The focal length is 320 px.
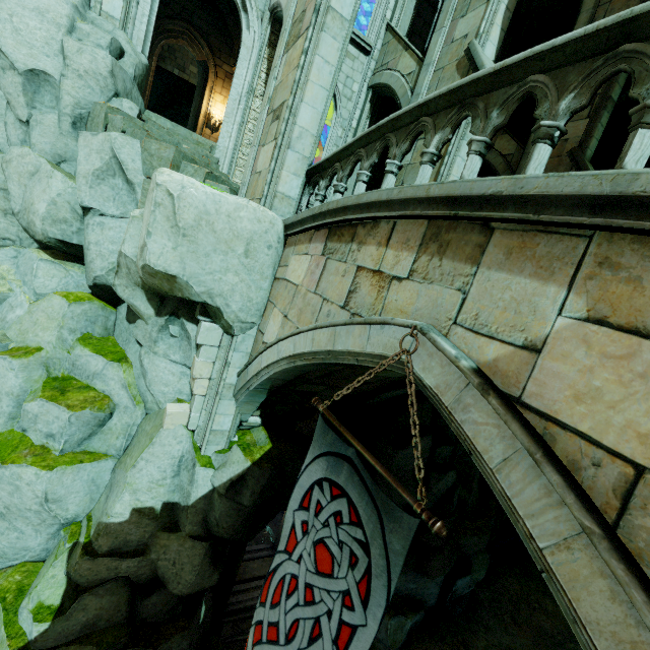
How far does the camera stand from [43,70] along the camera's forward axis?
25.4ft

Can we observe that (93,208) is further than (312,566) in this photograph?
Yes

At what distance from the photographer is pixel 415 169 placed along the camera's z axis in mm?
9352

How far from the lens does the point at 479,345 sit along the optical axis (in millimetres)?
2674

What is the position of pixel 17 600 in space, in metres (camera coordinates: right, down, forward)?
(-6.67, 5.99, 7.06)

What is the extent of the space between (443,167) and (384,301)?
641 cm

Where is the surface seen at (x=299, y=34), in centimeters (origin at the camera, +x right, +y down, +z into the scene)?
(-55, -616, 688)

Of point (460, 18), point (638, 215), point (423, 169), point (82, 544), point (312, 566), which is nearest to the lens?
point (638, 215)

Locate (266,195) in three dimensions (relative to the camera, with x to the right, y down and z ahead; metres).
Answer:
(-1.20, -2.65, 6.66)

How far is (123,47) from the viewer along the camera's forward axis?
8.84m

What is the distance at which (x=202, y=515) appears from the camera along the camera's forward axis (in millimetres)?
7508

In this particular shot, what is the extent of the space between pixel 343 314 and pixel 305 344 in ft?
2.92

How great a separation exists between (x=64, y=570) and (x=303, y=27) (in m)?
12.7

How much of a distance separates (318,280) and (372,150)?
2.14 meters

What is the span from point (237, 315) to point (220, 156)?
283 inches

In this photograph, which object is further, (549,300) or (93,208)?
(93,208)

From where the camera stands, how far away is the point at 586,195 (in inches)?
80.8

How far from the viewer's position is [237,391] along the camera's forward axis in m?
7.25

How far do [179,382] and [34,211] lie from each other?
548cm

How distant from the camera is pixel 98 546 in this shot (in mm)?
7047

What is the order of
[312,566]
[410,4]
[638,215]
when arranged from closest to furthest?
1. [638,215]
2. [312,566]
3. [410,4]

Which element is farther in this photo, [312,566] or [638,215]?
[312,566]

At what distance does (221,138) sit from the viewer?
36.1ft
